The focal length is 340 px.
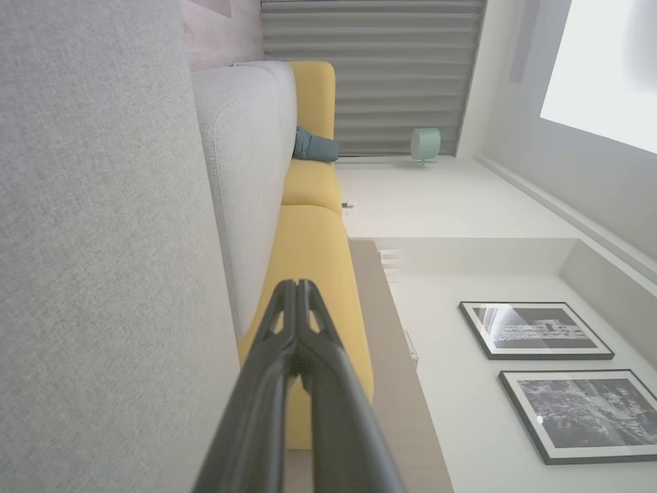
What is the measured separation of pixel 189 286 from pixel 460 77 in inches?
154.32

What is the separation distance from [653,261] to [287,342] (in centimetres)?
253.4

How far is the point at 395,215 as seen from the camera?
97.15 inches

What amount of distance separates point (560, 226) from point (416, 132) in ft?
5.549

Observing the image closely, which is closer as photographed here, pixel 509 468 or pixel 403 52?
pixel 509 468

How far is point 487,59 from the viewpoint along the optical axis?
11.009ft

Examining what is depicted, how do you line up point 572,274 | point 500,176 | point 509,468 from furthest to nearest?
point 500,176
point 572,274
point 509,468

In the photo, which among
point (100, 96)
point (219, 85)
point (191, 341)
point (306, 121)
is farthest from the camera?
point (306, 121)

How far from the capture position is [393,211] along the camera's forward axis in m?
2.534

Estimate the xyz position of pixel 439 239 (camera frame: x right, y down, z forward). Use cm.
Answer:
(69.3, -4.4, 219.5)

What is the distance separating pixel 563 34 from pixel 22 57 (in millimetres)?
3411

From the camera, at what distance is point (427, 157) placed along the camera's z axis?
356.2 centimetres

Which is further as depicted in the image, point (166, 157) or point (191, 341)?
point (191, 341)

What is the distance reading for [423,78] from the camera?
3508mm

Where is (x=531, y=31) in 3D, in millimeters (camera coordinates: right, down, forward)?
(1716, -1823, 2996)

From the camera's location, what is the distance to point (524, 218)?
2454mm

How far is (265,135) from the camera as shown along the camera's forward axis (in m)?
0.927

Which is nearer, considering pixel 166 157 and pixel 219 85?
pixel 166 157

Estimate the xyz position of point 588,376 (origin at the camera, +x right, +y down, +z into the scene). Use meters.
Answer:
(1.182, 0.591, 1.572)

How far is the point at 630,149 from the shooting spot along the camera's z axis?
2116mm

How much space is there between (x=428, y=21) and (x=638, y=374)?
321.4 centimetres

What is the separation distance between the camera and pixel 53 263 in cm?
14.5

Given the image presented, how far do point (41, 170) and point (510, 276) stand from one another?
2574 millimetres
